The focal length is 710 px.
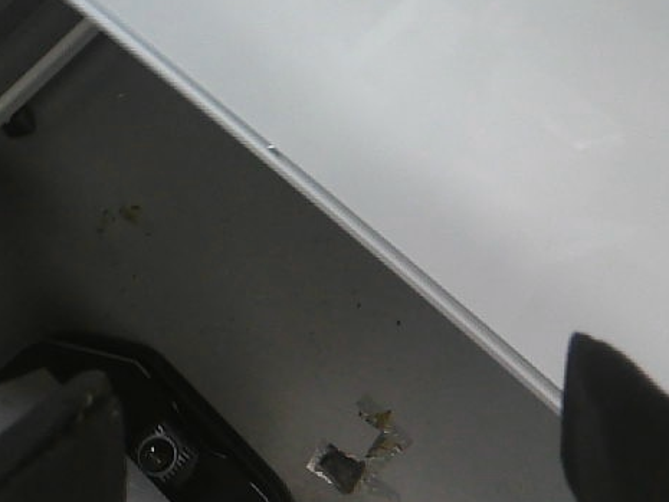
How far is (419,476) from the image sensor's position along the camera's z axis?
105.2 cm

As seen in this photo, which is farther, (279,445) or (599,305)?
(279,445)

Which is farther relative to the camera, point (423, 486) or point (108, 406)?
point (423, 486)

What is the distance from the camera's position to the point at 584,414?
0.11 m

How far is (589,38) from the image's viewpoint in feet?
0.97

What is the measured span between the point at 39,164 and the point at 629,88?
1.09 metres

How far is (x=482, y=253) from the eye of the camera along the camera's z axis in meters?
0.40

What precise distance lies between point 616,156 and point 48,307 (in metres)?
1.01

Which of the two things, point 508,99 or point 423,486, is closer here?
point 508,99

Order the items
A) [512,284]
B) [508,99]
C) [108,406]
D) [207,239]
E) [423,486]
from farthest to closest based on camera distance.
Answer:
[207,239], [423,486], [512,284], [508,99], [108,406]

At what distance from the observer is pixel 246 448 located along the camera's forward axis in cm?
106.5

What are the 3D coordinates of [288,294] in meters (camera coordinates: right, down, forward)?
(-0.073, 0.068, 1.128)

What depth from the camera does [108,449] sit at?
106 millimetres

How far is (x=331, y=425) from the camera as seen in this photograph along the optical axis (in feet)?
3.53

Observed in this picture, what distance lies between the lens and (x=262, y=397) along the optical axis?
1090mm

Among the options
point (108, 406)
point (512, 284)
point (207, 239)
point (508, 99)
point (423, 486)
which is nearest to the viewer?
point (108, 406)

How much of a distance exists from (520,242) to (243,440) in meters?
0.79

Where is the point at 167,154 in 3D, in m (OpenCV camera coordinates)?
(-0.283, -0.163, 1.196)

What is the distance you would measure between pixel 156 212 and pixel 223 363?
27.7 centimetres

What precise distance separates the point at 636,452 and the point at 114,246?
1.14 meters

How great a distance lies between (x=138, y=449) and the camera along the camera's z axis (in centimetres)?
89.1

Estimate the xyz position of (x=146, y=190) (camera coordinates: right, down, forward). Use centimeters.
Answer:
(-31.5, -10.1, 118.3)

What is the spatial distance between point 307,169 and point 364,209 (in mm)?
48
